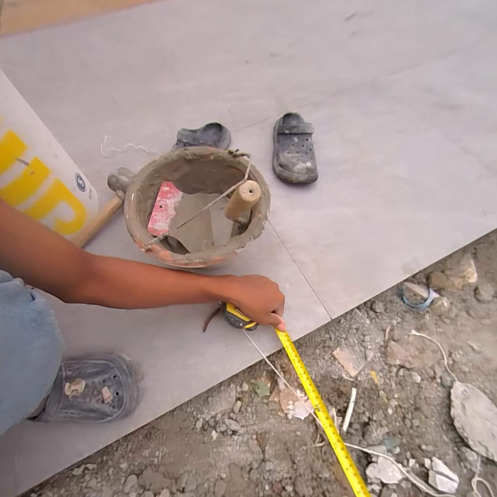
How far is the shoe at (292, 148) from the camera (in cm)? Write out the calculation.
Edges: (290, 112), (296, 184)
Physical size parallel to the image plane ~ 18.9 cm
Size in the image = sqrt((296 - 290)**2 + (184 - 112)**2) = 72 px
Focal length ~ 250 px
Distance = focal length * physical size / size in the image = 250 * 18.9 / 72 = 65.6 cm
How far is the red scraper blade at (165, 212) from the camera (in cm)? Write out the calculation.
Edges: (172, 183), (154, 236)
Physical size parallel to the image plane ~ 10.9 cm
Size in the image = sqrt((172 - 154)**2 + (236 - 183)**2) = 56 px
Distance = focal length * physical size / size in the image = 250 * 10.9 / 56 = 48.7 cm
